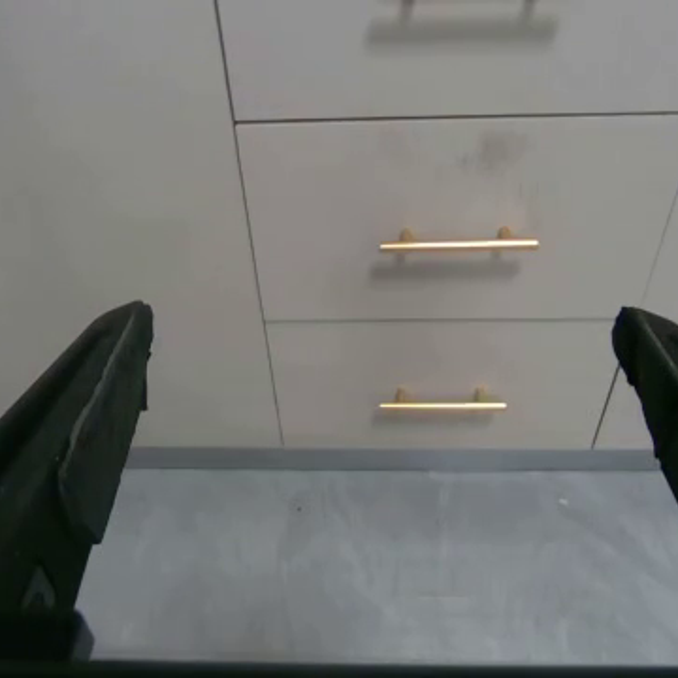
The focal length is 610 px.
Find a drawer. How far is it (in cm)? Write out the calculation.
Position in the image: (567, 179)
Opposite edges: (251, 223), (667, 216)
Apparent size = √((667 − 251)² + (223 − 216)²) = 416 px
Physical size ≈ 42.6 cm
Depth = focal length × physical size ÷ apparent size = 610 × 42.6 ÷ 416 = 62.5 cm
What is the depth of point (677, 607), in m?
0.722
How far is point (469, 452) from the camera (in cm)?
89.1
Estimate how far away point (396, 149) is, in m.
0.579
